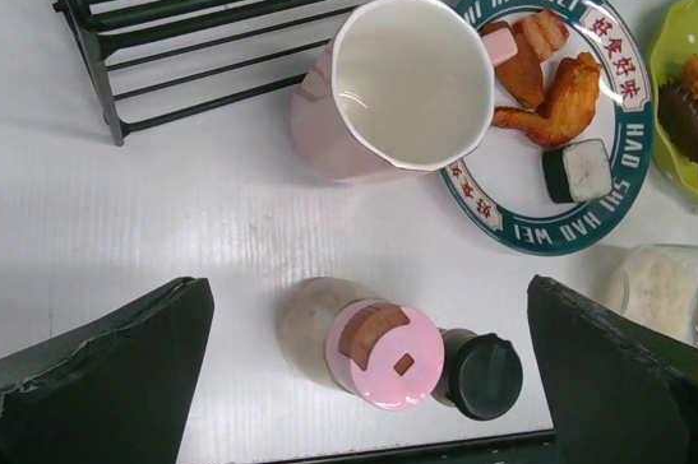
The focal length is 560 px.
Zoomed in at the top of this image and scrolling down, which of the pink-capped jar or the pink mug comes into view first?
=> the pink mug
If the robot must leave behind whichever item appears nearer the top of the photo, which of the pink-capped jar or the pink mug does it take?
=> the pink-capped jar
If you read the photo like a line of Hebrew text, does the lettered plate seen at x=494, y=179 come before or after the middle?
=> before
